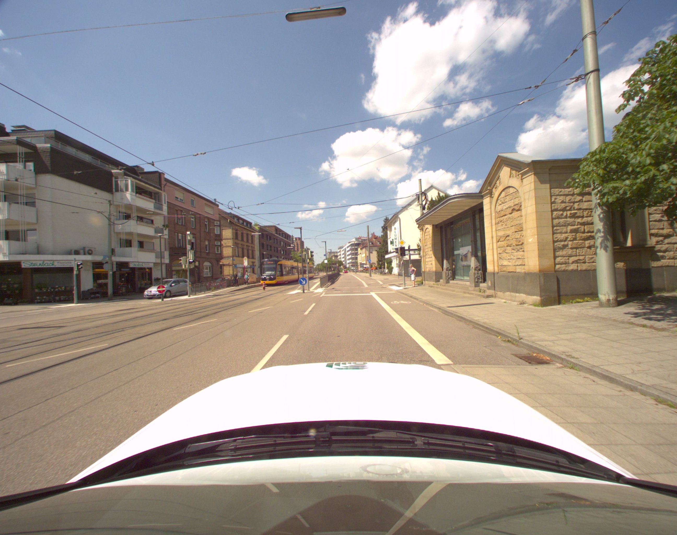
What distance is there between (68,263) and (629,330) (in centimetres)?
3161

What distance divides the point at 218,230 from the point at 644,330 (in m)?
49.9

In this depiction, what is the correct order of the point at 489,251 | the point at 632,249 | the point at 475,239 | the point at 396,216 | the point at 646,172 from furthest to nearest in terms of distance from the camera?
1. the point at 396,216
2. the point at 475,239
3. the point at 489,251
4. the point at 632,249
5. the point at 646,172

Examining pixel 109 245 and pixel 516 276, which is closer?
pixel 516 276

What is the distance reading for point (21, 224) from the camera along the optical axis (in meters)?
20.0

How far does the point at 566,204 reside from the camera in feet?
26.2

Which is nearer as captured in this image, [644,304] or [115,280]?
[644,304]

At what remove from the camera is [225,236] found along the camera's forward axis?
52.2 meters

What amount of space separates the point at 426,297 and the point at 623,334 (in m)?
7.83

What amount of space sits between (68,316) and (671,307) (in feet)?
73.4

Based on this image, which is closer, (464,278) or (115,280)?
(464,278)

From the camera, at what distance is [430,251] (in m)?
17.9

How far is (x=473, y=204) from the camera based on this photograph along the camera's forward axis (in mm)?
11506

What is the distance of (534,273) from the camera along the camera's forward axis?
8.07 meters

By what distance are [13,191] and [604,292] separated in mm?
36463

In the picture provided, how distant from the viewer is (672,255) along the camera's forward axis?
7.91m

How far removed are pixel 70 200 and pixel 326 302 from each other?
2499 cm

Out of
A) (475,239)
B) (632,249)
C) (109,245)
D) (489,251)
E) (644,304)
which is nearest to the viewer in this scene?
(644,304)

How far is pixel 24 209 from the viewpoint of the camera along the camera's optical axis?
19112mm

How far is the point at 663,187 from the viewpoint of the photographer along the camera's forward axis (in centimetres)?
446

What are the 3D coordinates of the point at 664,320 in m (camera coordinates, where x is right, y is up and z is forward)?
(6.94, -1.16, 5.47)

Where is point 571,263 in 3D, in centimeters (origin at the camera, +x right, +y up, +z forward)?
(717, 9, 796)

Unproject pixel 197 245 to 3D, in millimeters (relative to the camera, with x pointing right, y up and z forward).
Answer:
(-22818, 3125, 39737)
